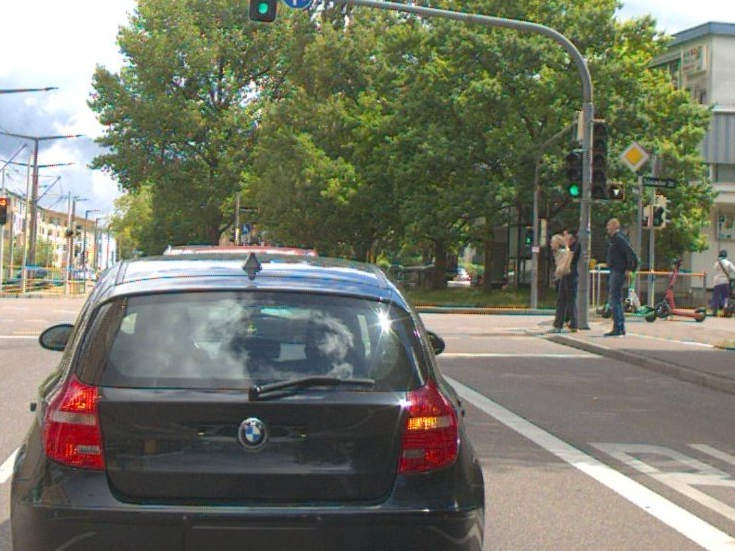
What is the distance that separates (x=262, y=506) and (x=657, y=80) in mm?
58446

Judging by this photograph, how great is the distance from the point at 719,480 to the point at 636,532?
2.34m

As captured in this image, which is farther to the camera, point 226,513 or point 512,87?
point 512,87

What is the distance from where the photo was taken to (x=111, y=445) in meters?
5.28

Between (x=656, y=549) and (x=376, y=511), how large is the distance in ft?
10.8

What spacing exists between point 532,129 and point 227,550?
181 feet

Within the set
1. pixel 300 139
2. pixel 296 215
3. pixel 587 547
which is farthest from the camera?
pixel 296 215

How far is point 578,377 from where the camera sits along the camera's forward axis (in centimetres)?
1925

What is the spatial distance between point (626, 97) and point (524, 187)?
24.6ft

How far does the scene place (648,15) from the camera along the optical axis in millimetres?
58426

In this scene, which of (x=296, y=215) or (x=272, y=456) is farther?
(x=296, y=215)

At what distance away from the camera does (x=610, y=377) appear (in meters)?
19.2

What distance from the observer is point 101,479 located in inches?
210

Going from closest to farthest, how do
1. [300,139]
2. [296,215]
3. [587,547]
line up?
1. [587,547]
2. [300,139]
3. [296,215]

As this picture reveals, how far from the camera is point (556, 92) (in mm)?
55810

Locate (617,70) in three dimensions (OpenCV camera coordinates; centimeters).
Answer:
(856, -674, 5588)

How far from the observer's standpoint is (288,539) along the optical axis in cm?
522

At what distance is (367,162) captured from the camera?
66231 millimetres

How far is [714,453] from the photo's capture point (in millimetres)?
12381

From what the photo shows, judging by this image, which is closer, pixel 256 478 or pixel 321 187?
pixel 256 478

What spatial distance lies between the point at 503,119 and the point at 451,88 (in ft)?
11.8

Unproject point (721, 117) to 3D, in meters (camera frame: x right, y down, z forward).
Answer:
(13.64, -5.82, 63.14)

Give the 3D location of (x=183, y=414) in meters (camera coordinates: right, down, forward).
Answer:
(-0.61, 0.44, 5.34)
